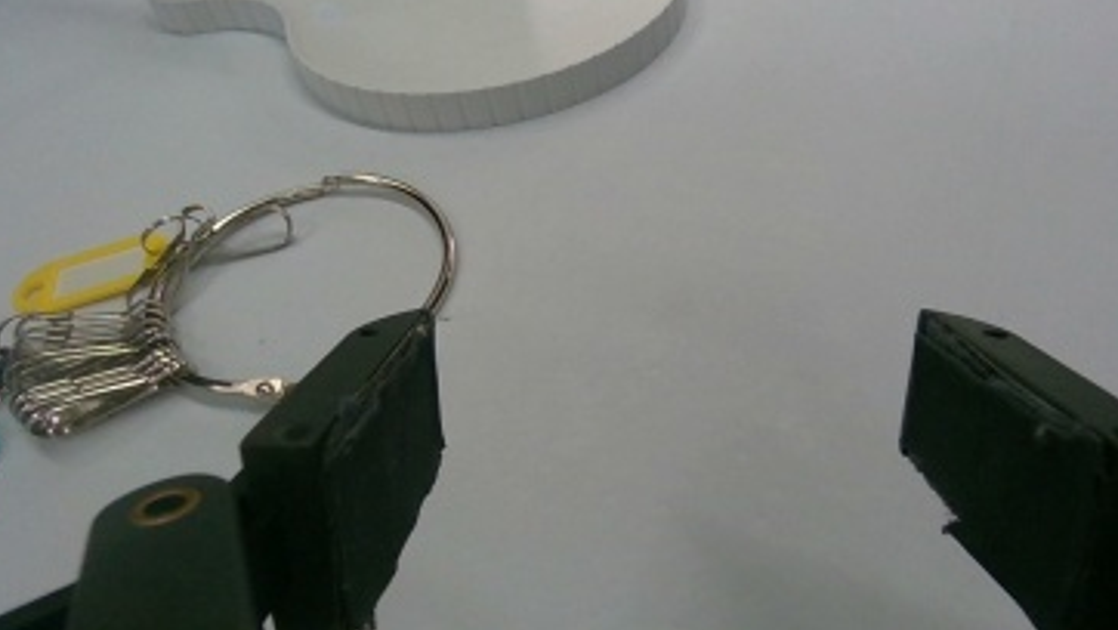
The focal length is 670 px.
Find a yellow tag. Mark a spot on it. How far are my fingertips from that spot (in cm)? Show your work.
Where the fingertips would meet: at (666, 350), depth ~ 11.2 cm
Yellow tag: at (94, 273), depth ~ 20.9 cm
Ahead = object depth - fingertip depth = 20.9 - 11.2 = 9.7 cm
Right of the fingertips ~ -17.2 cm
Down from the fingertips ~ -1.8 cm
Distance = sqrt(ahead**2 + right**2 + down**2) = sqrt(9.7**2 + (-17.2)**2 + (-1.8)**2) = 19.8 cm
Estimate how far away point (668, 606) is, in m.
0.135
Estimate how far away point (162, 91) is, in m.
0.280
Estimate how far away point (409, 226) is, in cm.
21.1
